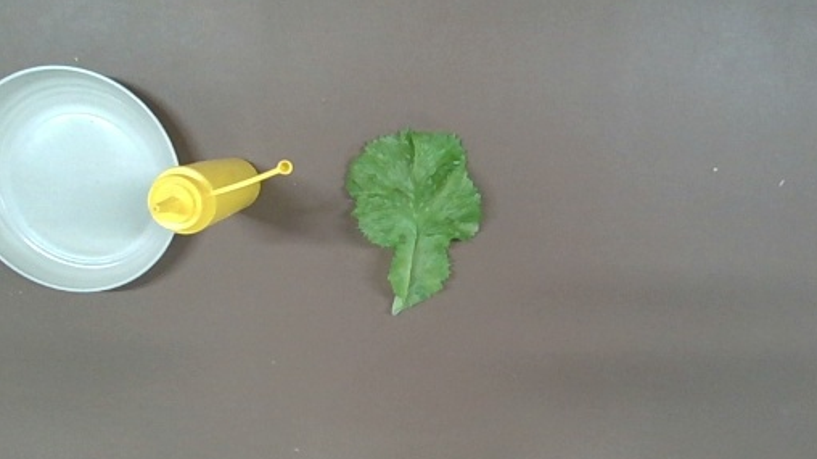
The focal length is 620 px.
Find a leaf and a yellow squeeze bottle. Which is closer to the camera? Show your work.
Leaf: at (415, 195), depth ~ 55.8 cm
Yellow squeeze bottle: at (193, 195), depth ~ 42.3 cm
Compare the depths: 42.3 < 55.8
Answer: yellow squeeze bottle
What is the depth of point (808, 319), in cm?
60.2
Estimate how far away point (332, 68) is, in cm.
54.8
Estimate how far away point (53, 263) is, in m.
0.579
